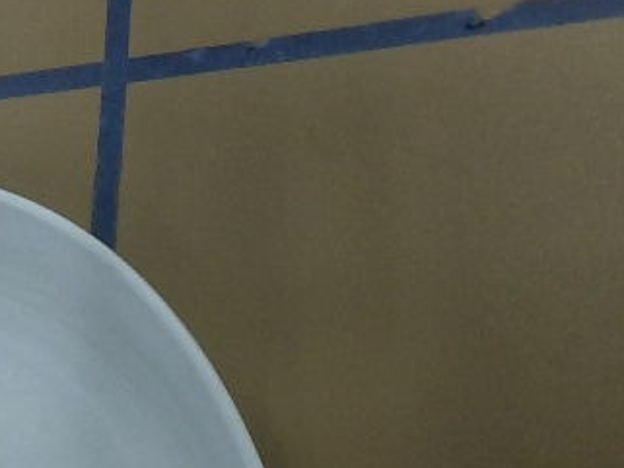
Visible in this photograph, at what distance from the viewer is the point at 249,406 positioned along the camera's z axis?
275 mm

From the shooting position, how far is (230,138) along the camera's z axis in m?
0.30

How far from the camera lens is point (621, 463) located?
0.25 meters

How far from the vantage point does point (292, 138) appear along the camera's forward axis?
0.30 meters

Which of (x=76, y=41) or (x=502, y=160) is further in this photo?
(x=76, y=41)

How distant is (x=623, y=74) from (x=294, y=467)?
0.15 metres

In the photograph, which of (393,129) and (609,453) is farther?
(393,129)

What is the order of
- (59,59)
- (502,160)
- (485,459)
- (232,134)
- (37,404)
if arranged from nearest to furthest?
(37,404)
(485,459)
(502,160)
(232,134)
(59,59)

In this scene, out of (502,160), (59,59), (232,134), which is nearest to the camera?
(502,160)

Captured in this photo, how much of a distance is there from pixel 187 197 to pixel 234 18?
67 mm

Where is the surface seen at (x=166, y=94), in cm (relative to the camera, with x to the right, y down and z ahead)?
(-5.1, -5.0, 31.3)

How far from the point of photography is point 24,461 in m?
0.22

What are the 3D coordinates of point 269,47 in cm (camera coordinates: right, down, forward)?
(-1.5, -6.4, 30.8)

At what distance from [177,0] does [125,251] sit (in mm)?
95

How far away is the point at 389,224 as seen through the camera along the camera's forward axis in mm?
281

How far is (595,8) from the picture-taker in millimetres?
283

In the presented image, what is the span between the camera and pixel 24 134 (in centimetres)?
32.4

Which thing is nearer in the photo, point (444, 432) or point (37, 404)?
point (37, 404)

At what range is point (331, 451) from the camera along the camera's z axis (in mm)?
266

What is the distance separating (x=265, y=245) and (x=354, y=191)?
3.3cm

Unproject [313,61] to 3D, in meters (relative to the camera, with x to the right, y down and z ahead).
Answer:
(0.001, -0.058, 0.302)

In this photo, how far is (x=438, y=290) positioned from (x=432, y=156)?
4.2cm

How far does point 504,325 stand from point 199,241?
100 millimetres
